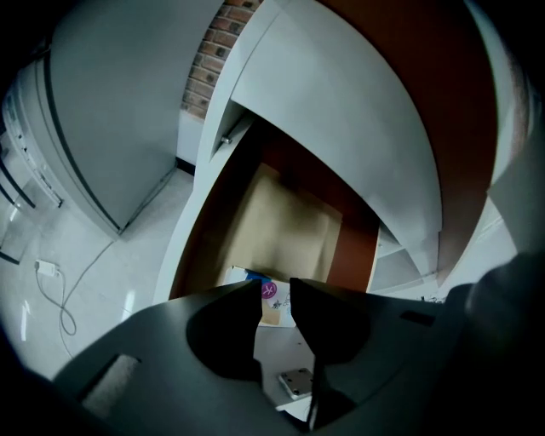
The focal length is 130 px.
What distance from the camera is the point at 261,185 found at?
22.5 centimetres

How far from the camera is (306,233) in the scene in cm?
25.5

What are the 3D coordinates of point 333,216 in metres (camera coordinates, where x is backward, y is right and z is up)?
(-0.296, 0.142, -0.001)

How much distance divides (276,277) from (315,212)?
155mm

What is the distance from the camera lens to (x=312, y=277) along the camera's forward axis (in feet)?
0.82

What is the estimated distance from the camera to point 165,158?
0.52 metres

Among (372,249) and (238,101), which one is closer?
(238,101)

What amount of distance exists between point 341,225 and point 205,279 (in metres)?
0.31

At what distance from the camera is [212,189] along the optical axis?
10.4 cm

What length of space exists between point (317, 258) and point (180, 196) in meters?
0.75

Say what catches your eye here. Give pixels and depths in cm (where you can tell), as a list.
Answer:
- open drawer (281,217): 23.5 cm
- brick wall (213,68)

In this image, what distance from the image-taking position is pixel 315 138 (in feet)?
0.24

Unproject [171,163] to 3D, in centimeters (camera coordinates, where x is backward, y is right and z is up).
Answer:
(-59.1, -59.0, 30.6)

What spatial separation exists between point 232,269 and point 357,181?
0.20 meters

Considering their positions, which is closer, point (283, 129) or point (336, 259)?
point (283, 129)

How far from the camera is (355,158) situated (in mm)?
78

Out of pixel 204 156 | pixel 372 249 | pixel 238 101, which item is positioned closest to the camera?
pixel 238 101

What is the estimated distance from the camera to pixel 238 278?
184mm
